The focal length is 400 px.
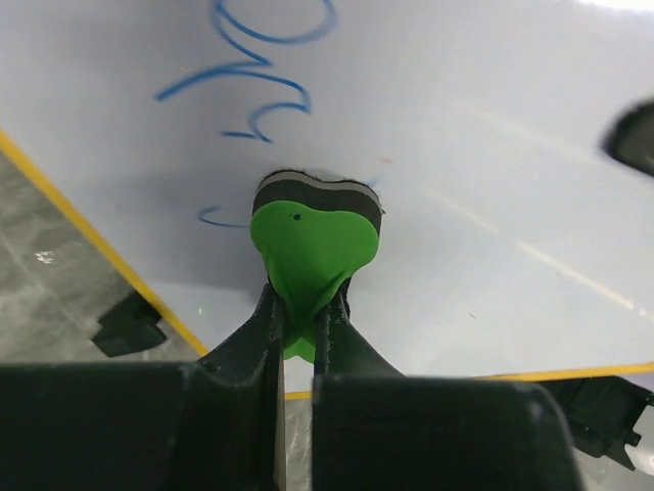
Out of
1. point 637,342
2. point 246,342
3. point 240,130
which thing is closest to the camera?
point 246,342

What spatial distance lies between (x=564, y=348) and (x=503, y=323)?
3.0cm

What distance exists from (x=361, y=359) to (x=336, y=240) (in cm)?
3.8

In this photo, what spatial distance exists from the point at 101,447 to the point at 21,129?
13.7 centimetres

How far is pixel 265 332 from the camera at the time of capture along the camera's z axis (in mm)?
100

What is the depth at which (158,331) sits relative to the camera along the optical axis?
0.16m

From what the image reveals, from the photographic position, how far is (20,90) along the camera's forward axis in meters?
0.12

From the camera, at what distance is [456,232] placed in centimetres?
12.9

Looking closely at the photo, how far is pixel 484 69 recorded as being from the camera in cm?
9.7

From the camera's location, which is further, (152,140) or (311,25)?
(152,140)

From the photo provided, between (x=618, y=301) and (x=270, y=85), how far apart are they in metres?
0.14

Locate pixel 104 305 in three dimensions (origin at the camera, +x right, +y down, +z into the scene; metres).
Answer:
(-0.100, 0.026, 0.180)

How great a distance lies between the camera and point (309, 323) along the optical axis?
133 millimetres

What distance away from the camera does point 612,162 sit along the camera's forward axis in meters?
0.11

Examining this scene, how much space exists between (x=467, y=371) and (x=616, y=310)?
0.06m

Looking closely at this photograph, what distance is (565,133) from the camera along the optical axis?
0.10m

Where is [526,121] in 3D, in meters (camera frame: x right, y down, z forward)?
(0.052, -0.033, 0.103)

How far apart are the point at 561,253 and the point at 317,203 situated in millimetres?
83

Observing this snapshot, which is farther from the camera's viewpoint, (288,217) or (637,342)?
(637,342)

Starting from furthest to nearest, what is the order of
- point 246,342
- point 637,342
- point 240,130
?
point 637,342 → point 240,130 → point 246,342

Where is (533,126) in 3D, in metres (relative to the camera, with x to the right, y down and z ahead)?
(0.055, -0.032, 0.104)

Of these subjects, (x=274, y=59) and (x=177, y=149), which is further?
(x=177, y=149)

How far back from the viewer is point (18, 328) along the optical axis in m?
0.16
